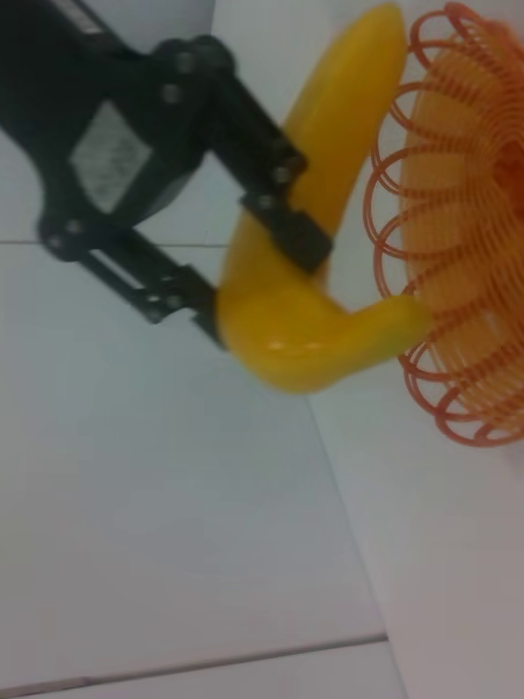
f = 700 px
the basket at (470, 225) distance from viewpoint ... 31 centimetres
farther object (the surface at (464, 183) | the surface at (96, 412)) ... The surface at (96, 412)
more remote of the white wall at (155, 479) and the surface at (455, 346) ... The white wall at (155, 479)
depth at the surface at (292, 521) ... 49 centimetres
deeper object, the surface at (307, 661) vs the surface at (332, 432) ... The surface at (332, 432)
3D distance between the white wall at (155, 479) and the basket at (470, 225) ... 28 centimetres
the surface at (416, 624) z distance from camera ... 41 centimetres
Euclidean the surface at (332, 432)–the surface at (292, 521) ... 7 centimetres
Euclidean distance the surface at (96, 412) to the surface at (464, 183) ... 32 centimetres
